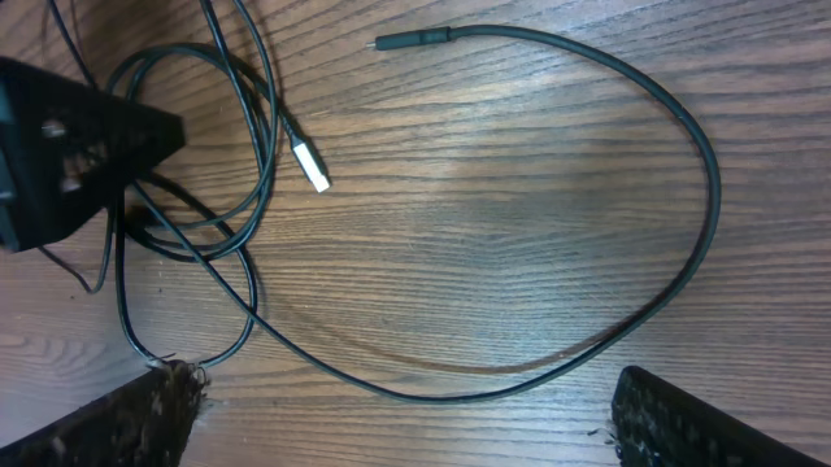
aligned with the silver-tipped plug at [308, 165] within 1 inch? No.
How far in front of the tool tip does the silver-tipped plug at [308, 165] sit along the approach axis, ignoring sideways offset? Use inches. 6 inches.
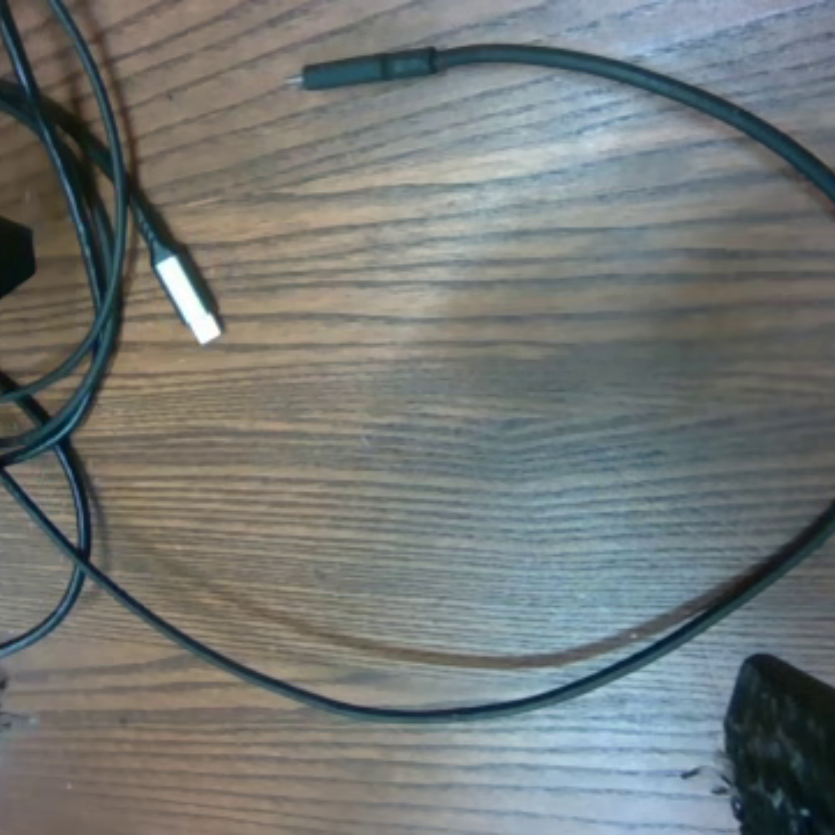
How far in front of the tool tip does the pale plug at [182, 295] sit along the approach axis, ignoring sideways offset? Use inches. 6 inches.
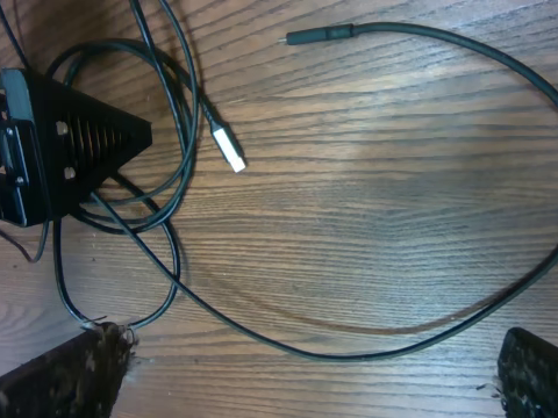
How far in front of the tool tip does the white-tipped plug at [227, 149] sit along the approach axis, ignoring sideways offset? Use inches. 6 inches.
